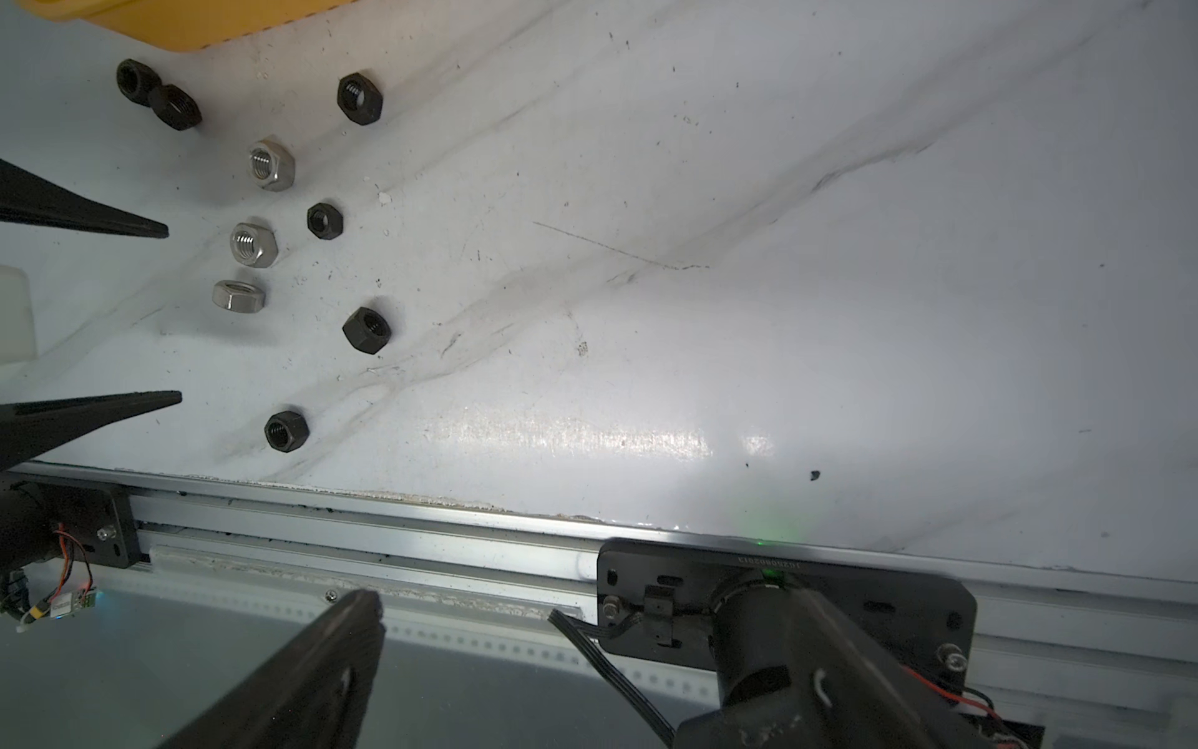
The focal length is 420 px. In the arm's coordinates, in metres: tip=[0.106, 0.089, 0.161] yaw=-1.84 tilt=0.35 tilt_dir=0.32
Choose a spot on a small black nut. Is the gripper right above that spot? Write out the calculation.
Small black nut: pixel (284, 430)
Going straight down, the gripper lands at: (640, 422)
Offset right in the image ≈ -0.246 m
Offset up in the image ≈ -0.020 m
Image right, in the arm's axes = (cos(yaw), sin(yaw)) = (cos(-1.84), sin(-1.84)) = (-0.266, -0.964)
Image up, in the arm's axes = (-sin(yaw), cos(yaw)) = (0.964, -0.266)
Move = offset right × image right + offset up × image up = -0.246 × (-0.266, -0.964) + (-0.020) × (0.964, -0.266) = (0.046, 0.242) m
New position = tip + move = (0.106, 0.089) + (0.046, 0.242) = (0.152, 0.331) m
Distance to move = √(0.046² + 0.242²) = 0.246 m
Lined up (within 0.02 m)? 0.246 ≥ 0.02, so no
